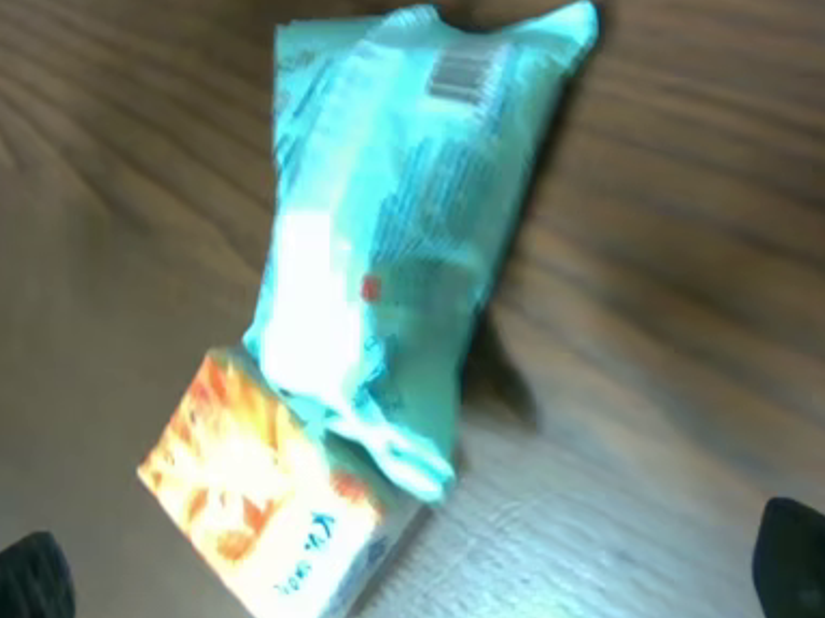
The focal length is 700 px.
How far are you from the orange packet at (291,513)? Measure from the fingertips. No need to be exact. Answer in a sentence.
The orange packet at (291,513) is located 9 cm from the end effector's fingertips.
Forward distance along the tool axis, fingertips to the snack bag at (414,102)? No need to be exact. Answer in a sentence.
Along the gripper's pointing direction, the snack bag at (414,102) lies ahead of the fingertips by 9 cm.
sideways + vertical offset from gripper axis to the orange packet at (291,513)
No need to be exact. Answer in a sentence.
The in-plane displacement from the gripper axis to the orange packet at (291,513) amounts to 3 cm left and 5 cm down.
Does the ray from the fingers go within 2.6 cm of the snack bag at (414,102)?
No
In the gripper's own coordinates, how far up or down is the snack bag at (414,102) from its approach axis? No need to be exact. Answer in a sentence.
The up/down offset of the snack bag at (414,102) from the tool axis, in the gripper's frame, is 5 cm up.
